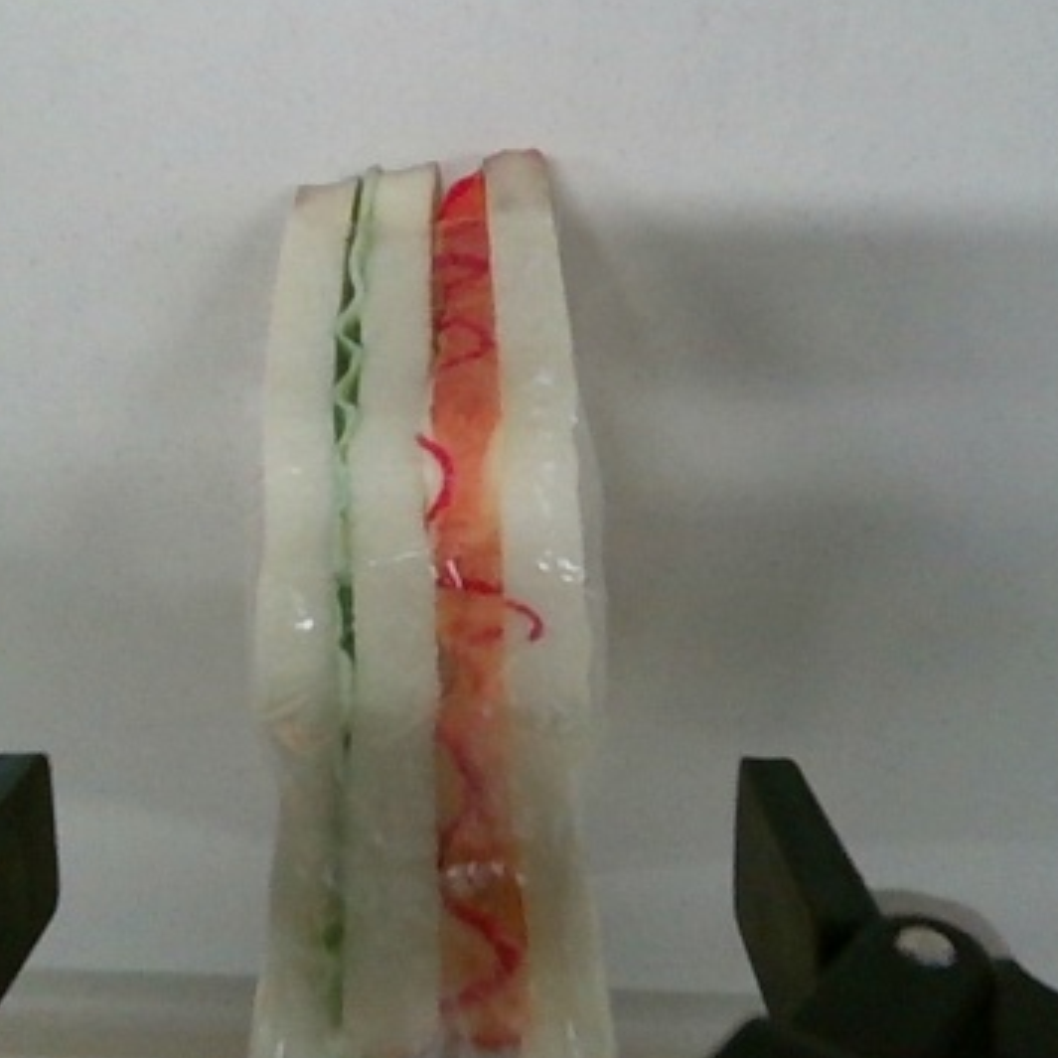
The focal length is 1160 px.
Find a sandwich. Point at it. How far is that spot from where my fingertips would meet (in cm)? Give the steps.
Where the fingertips would meet: pixel (405, 773), depth ≈ 16.3 cm
Sandwich: pixel (427, 627), depth ≈ 16.6 cm
Ahead = object depth - fingertip depth = 16.6 - 16.3 = 0.3 cm
Right of the fingertips ≈ 0.3 cm
Down from the fingertips ≈ -2.0 cm
Distance = √(ahead² + right² + down²) = √(0.3² + 0.3² + (-2.0)²) = 2.0 cm
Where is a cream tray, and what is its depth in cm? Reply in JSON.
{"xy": [961, 120], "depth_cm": 20.6}
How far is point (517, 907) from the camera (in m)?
0.149
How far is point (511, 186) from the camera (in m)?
0.204
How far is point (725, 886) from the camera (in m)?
0.256
